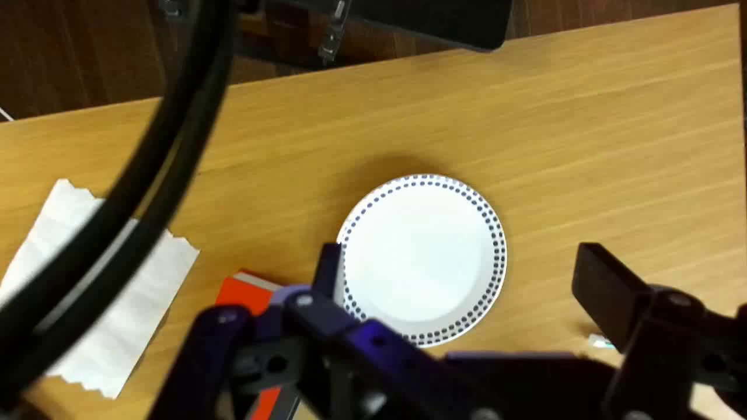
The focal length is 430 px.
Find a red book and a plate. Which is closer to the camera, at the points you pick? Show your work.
Red book: at (247, 290), depth ≈ 56.9 cm
Plate: at (421, 237), depth ≈ 64.2 cm
Compare the depths: 56.9 < 64.2
Closer to the camera: red book
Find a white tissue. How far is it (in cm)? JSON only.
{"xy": [97, 363], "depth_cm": 58.8}
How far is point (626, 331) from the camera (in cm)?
12.3
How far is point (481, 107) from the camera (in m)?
0.636
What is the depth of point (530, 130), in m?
0.653
